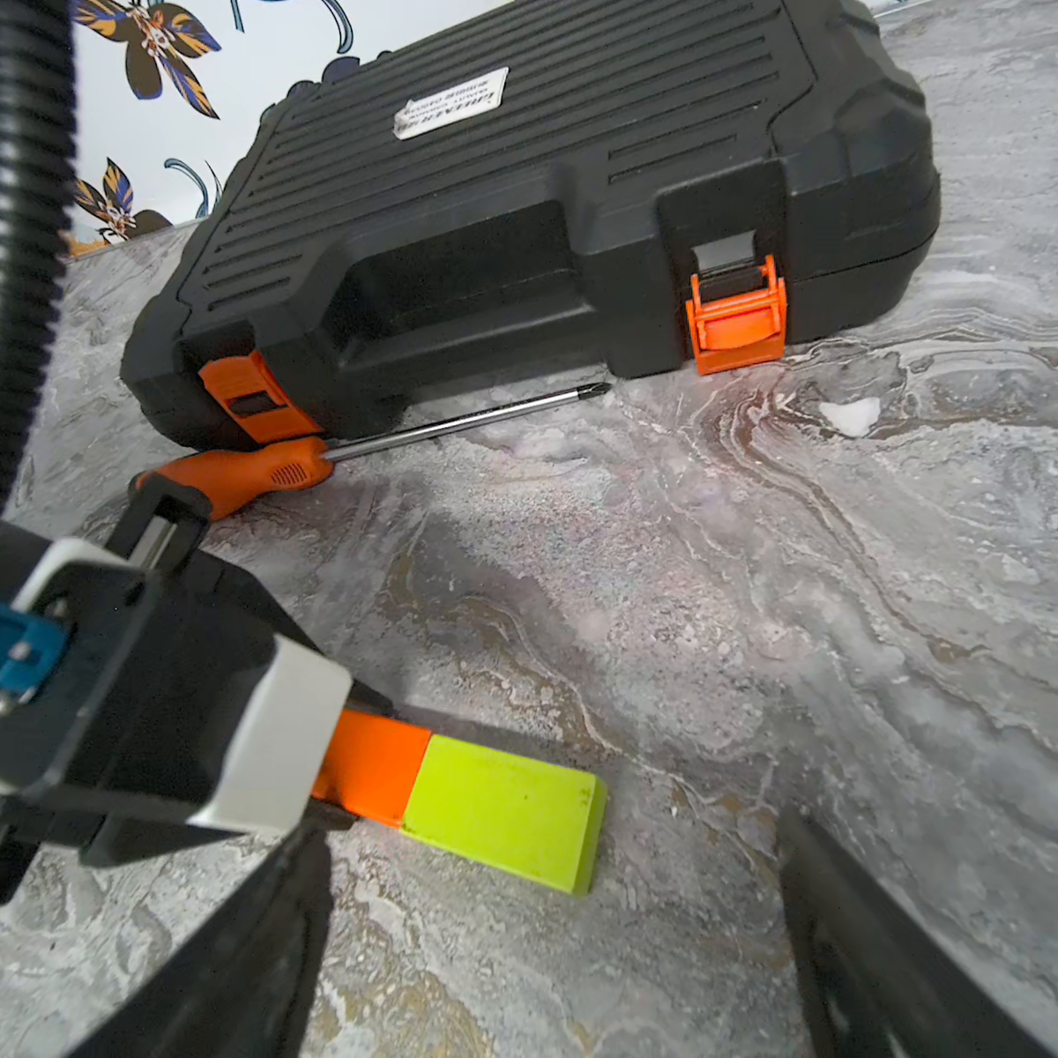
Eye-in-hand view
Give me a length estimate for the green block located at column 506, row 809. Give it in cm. 6 cm
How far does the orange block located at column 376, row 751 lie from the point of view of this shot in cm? 20 cm
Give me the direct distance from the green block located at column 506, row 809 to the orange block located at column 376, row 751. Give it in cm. 5 cm
